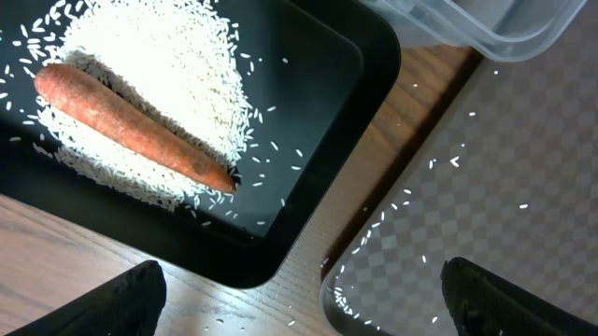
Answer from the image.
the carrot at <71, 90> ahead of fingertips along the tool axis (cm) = 9.9
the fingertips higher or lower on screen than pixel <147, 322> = higher
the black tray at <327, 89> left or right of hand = right
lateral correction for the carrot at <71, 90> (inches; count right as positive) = -5.0
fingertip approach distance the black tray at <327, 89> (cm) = 13.7
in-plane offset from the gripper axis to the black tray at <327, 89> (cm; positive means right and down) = (1.8, -3.0)
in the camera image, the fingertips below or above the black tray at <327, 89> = below
